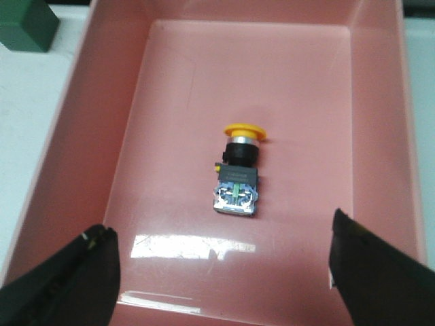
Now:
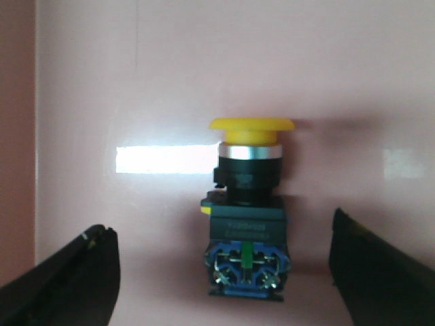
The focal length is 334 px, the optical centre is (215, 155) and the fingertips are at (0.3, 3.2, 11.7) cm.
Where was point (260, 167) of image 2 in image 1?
[248, 147]
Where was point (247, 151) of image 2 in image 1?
[242, 139]
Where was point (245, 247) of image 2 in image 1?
[235, 186]
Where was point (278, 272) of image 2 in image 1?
[251, 200]
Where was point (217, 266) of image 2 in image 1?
[219, 195]
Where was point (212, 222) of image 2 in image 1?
[220, 173]
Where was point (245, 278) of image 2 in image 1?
[233, 202]
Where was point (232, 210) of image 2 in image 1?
[231, 167]
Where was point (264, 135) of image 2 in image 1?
[251, 133]
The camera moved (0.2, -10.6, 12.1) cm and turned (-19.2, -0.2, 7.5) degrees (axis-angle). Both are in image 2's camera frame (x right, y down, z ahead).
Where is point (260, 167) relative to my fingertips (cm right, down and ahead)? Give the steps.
Match in image 1: (248, 147)
Lens distortion: small
Without the rotation = (248, 147) rotated by (19.2, 0.2, -7.5) degrees = (242, 25)
Disparity in y = 25 - 167 = -142 px
Pixels from centre = 25 - 155 = -130 px
Depth = (focal length * move down - pixels from centre * move ahead) / disparity = (334 * (-10.6) - (-130) * 12.1) / (-142) = (-3540.4 - (-1573)) / (-142) = -1967.4 / (-142) = 13.9 cm
Right of the camera = (x - centre x) * depth / focal length = (260 - 215) * 13.9 / 334 = 1.9 cm
Down from the camera = (y - centre y) * depth / focal length = (167 - 155) * 13.9 / 334 = 0.5 cm
Offset = (right, down, depth) - fingertips = (1.9, 0.5, 13.9) - (0.3, 3.2, 11.7) = (1.6, -2.7, 2.2) cm
Between the fingers? no
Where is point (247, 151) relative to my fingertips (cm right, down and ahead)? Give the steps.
Match in image 1: (242, 139)
Lens distortion: small
Without the rotation = (242, 139) rotated by (19.2, 0.2, -7.5) degrees = (235, 17)
Disparity in y = 17 - 151 = -134 px
Pixels from centre = 17 - 155 = -138 px
Depth = (focal length * move down - pixels from centre * move ahead) / disparity = (334 * (-10.6) - (-138) * 12.1) / (-134) = (-3540.4 - (-1669.8)) / (-134) = -1870.6 / (-134) = 14.0 cm
Right of the camera = (x - centre x) * depth / focal length = (247 - 215) * 14.0 / 334 = 1.3 cm
Down from the camera = (y - centre y) * depth / focal length = (151 - 155) * 14.0 / 334 = -0.2 cm
Offset = (right, down, depth) - fingertips = (1.3, -0.2, 14.0) - (0.3, 3.2, 11.7) = (1.0, -3.4, 2.3) cm
Between the fingers? no
